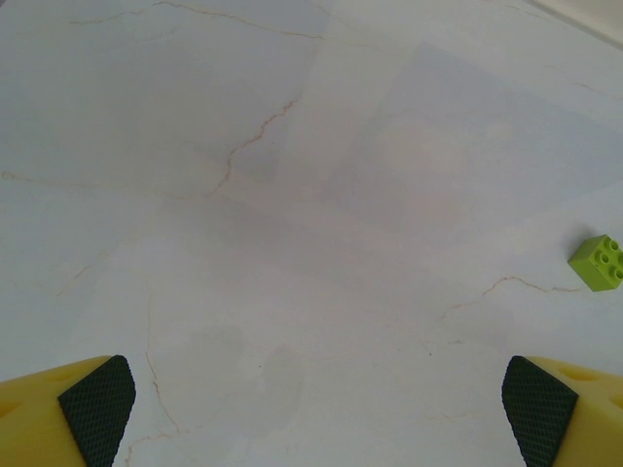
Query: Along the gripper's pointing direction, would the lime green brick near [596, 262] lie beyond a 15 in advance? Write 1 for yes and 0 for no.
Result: 0
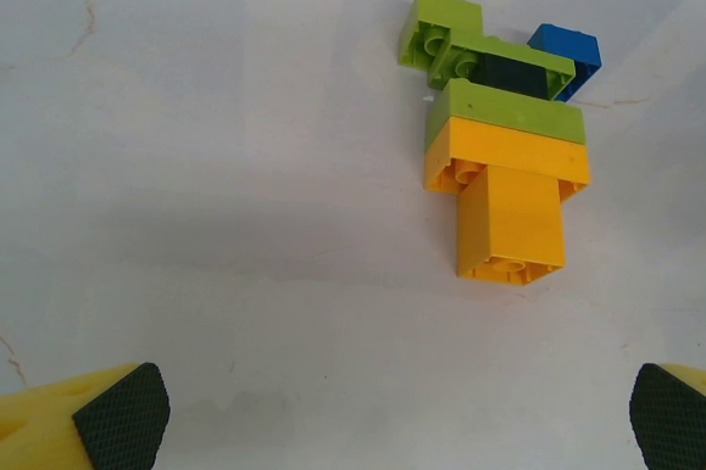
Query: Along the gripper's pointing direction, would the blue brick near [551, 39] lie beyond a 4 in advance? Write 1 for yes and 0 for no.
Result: 1
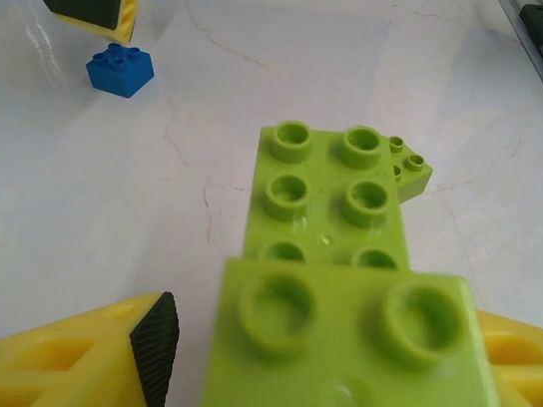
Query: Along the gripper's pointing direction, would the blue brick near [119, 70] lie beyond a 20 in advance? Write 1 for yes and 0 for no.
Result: 0
